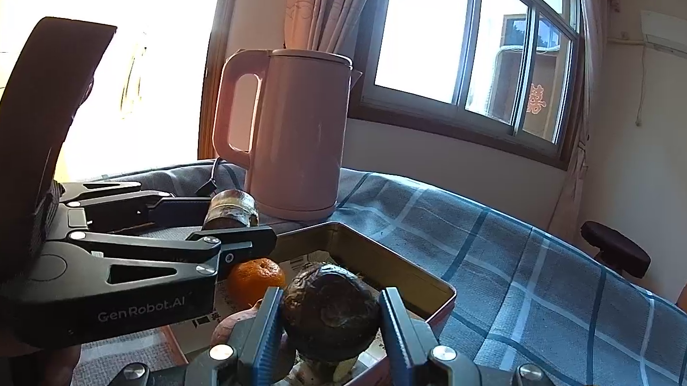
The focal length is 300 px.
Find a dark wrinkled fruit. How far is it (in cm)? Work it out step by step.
Pixel: (330, 309)
Edge pixels: (293, 279), (363, 350)
Span in pixels = √((363 − 293)² + (350 − 279)²) = 100 px
Real span ≈ 3.7 cm
Distance = focal length × real span ÷ span in pixels = 300 × 3.7 ÷ 100 = 11.1 cm
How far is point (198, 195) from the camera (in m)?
0.379
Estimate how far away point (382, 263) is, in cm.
27.7
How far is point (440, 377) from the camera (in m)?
0.070
